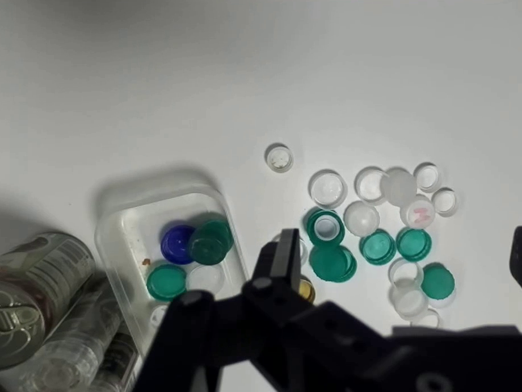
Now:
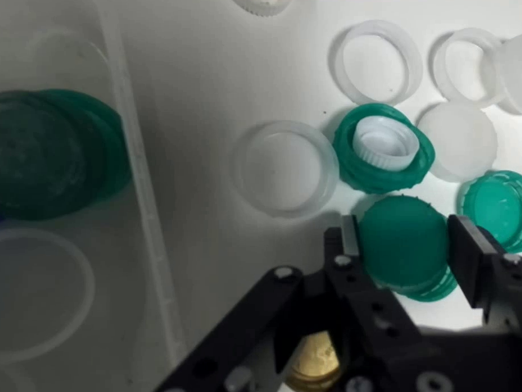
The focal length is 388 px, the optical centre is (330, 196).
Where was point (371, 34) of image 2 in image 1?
[327, 174]
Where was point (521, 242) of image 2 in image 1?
[387, 258]
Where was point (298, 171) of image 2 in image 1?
hidden
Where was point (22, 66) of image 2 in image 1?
[193, 203]
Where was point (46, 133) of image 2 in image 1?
[213, 244]
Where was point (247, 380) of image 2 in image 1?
on the gripper
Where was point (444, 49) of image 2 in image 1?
[362, 178]
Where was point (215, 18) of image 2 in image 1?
[261, 175]
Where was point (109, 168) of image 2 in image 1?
[229, 247]
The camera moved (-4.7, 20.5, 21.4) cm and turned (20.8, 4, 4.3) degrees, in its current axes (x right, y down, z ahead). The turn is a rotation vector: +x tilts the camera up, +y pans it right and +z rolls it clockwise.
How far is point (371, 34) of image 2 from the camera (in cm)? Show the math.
In image 1: (327, 174)
Lens distortion: small
Without the rotation = (327, 174) rotated by (-20.8, -4, -4.3) degrees = (303, 320)
Shift in y = 320 - 34 = 286 px
Pixels from centre = 320 - 196 = 124 px
Depth = (focal length · move down - pixels from centre · move ahead) / shift = (388 · 20.5 - 124 · 21.4) / 286 = (7954 - 2653.6) / 286 = 5300.4 / 286 = 18.5 cm
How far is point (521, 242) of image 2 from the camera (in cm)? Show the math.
In image 1: (387, 258)
Lens distortion: small
Without the rotation = (387, 258) rotated by (-20.8, -4, -4.3) degrees = (376, 413)
Shift in y = 413 - 242 = 171 px
Pixels from centre = 413 - 196 = 217 px
Depth = (focal length · move down - pixels from centre · move ahead) / shift = (388 · 20.5 - 217 · 21.4) / 171 = (7954 - 4643.8) / 171 = 3310.2 / 171 = 19.4 cm
